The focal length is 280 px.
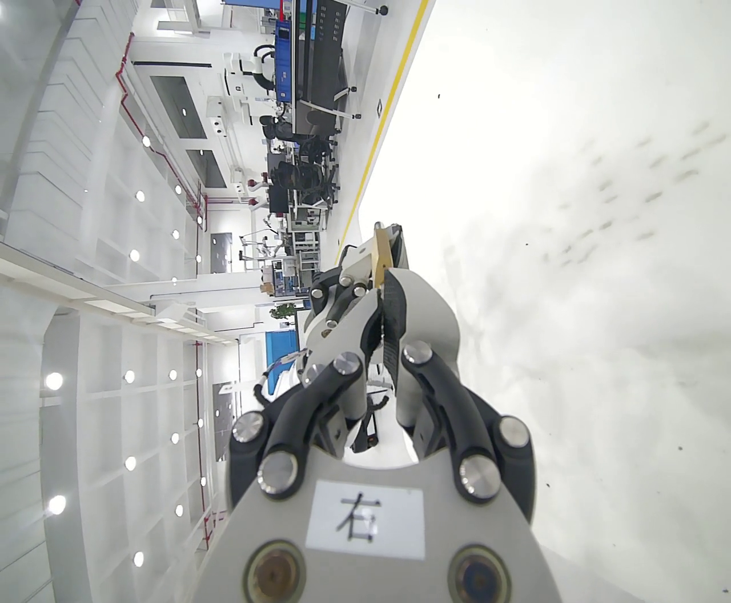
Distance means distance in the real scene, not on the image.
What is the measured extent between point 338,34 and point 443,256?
3149mm

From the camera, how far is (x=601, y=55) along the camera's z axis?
14.9 centimetres

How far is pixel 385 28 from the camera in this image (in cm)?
208.0

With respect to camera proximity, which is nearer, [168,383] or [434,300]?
[434,300]

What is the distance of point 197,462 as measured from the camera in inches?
192.96

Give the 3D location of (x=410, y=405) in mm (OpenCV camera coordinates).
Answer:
(14, 38, 89)

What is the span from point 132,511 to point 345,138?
18.633 ft

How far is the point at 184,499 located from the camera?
433.4 centimetres

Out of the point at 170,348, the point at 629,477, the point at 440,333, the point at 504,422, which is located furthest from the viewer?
the point at 170,348

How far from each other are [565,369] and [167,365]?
6067 millimetres

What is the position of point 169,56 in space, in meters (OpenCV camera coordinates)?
(-3.074, -3.561, 3.856)

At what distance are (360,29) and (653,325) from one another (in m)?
3.578

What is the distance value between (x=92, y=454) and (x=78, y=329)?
4.854 feet

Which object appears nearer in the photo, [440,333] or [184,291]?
[440,333]

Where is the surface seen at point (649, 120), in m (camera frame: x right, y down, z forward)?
(0.149, -0.089, 0.134)

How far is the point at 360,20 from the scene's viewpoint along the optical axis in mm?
2598

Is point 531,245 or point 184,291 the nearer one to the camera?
point 531,245

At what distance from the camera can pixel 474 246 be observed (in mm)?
284

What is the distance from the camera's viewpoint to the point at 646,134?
0.136m

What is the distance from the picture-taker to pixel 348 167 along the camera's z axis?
3.621 meters

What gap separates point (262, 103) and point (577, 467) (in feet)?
15.963

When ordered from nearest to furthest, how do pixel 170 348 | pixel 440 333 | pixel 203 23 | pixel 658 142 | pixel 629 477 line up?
pixel 440 333 < pixel 658 142 < pixel 629 477 < pixel 203 23 < pixel 170 348

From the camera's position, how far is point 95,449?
9.516 feet
